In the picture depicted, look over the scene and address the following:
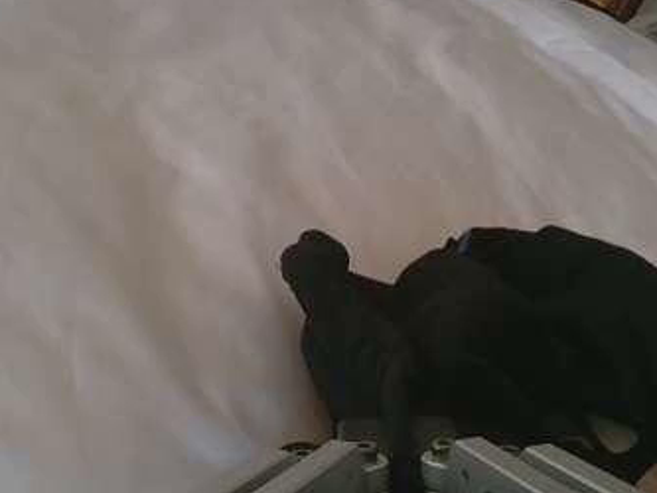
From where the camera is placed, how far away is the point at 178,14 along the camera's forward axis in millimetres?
557

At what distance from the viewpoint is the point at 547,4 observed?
4.382ft

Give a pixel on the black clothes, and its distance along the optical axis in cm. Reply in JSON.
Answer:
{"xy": [602, 342], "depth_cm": 30.2}

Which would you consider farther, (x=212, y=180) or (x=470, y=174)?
(x=470, y=174)

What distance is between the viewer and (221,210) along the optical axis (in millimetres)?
349

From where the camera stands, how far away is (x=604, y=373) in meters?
0.300

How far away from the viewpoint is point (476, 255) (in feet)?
1.124

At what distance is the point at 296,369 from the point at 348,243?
0.109m

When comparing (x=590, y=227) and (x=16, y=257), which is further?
(x=590, y=227)

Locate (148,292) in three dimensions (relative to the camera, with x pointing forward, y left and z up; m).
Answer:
(0.270, 0.062, -0.016)

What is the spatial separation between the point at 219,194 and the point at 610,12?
2237 millimetres

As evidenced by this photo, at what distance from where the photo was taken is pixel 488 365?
0.888ft

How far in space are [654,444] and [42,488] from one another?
0.692ft

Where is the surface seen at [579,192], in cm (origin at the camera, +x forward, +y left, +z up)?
(58.9, -19.1, 4.1)

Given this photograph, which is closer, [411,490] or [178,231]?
[411,490]

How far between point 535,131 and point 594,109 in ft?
0.890

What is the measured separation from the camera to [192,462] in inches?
8.56

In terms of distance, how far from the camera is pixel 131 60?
449 millimetres
